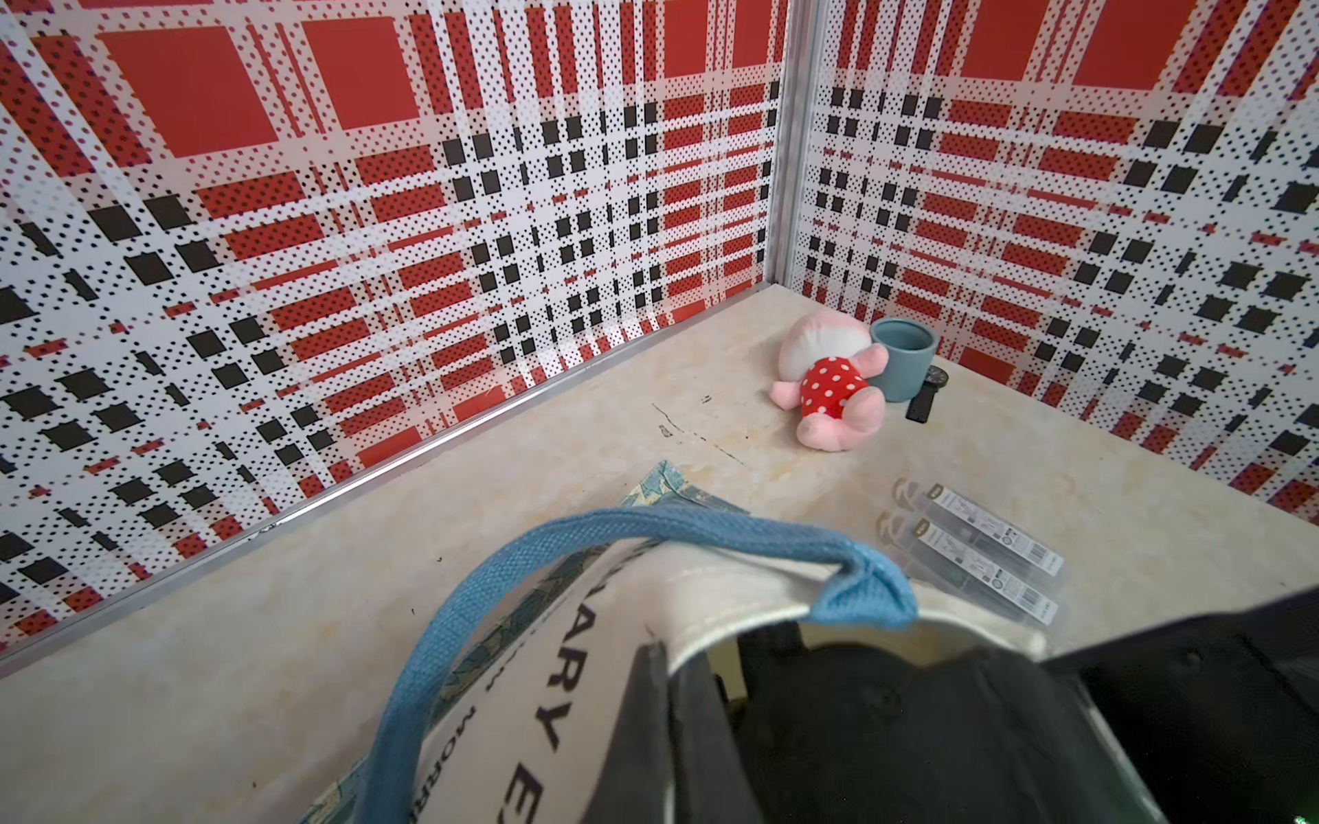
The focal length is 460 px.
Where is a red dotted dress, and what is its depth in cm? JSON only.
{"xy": [831, 382], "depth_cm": 50.7}
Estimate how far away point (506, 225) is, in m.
0.54
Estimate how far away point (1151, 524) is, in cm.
44.3
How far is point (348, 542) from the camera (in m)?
0.47
